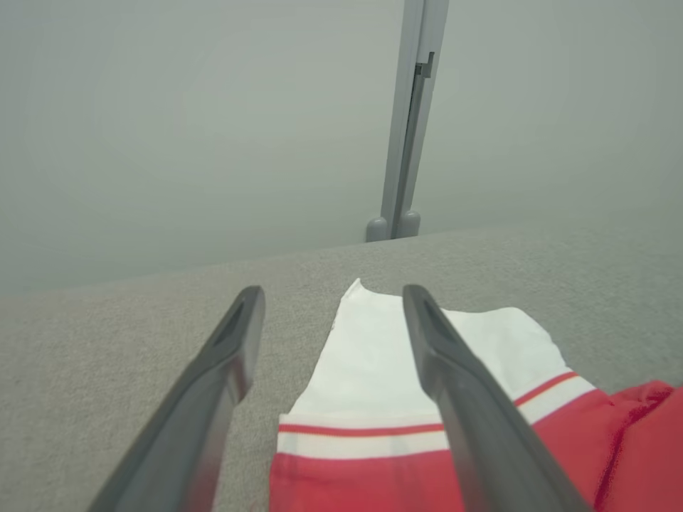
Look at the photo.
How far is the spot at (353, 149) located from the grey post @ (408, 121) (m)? The distance is about 0.109m.
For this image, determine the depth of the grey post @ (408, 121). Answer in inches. I'd estimate 23.2in.
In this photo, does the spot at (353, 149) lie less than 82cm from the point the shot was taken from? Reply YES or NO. YES
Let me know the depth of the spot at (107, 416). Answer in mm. The depth is 176mm.
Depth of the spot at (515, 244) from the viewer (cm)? The spot at (515, 244) sits about 34.1cm away.
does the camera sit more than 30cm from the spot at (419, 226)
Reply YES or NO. YES
